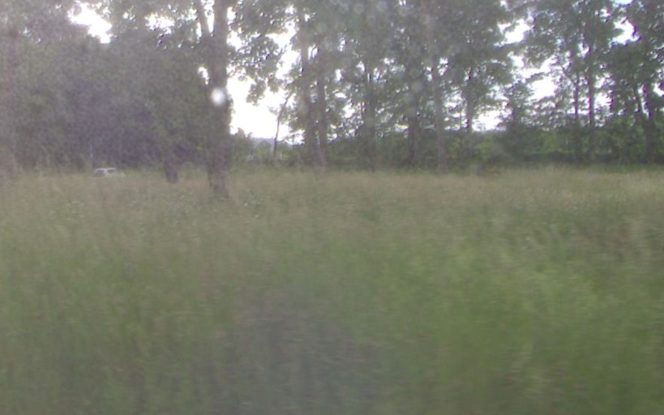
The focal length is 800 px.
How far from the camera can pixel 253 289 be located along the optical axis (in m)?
4.67

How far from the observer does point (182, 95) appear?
21348mm

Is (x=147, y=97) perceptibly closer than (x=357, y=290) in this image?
No

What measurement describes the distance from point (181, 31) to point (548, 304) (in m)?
16.1

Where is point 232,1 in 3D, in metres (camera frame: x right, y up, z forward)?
(-2.75, 5.51, 21.89)

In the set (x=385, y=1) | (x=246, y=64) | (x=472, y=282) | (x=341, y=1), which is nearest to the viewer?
(x=472, y=282)

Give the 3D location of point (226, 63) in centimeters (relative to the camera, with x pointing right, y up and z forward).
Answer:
(-270, 355, 2029)

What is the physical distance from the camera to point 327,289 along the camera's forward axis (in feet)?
14.6

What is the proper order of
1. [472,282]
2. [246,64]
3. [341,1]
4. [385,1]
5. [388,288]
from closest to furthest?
[388,288] → [472,282] → [341,1] → [246,64] → [385,1]

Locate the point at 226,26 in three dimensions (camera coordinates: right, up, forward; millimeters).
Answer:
(-2677, 4466, 20148)

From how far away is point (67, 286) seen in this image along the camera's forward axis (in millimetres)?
4654

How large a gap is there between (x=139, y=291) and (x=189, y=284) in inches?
18.4

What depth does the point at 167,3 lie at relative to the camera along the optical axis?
19321 millimetres

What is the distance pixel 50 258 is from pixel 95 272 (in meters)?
0.56

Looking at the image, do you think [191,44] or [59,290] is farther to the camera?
[191,44]

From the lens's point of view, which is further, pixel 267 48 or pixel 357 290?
pixel 267 48

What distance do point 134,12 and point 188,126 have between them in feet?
11.6

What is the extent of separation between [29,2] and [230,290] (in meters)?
16.6

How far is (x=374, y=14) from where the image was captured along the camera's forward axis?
162 ft

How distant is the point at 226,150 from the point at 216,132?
0.53 m

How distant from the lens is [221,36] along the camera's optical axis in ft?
66.0

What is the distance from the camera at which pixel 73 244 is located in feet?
15.5

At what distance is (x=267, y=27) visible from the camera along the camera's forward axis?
20953 mm
